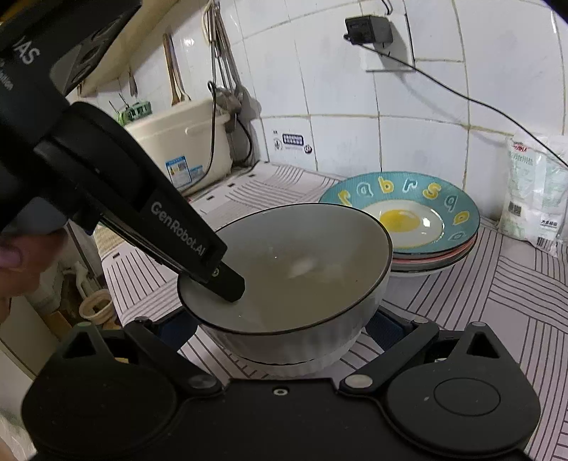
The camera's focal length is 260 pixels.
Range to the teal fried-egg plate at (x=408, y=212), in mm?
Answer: 308 millimetres
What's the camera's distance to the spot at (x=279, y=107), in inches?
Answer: 20.2 inches
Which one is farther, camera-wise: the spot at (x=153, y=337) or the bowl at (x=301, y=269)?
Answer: the bowl at (x=301, y=269)
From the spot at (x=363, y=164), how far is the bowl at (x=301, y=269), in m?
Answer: 0.359 metres
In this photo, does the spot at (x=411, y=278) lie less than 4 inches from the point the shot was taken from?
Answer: no
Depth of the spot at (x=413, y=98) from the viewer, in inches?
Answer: 12.2 inches
